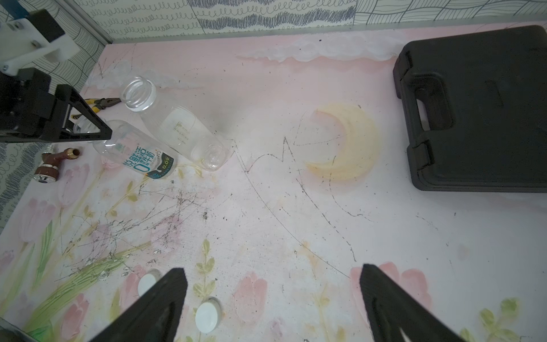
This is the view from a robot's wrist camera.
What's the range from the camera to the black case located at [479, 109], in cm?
Around 26.5 cm.
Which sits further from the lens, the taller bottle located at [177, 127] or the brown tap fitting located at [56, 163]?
Farther: the brown tap fitting
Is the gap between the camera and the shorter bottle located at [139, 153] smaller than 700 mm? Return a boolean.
True
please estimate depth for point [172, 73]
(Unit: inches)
About 20.7 in.
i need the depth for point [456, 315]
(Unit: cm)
The camera is 25.1 cm from point [456, 315].
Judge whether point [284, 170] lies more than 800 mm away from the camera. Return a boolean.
False
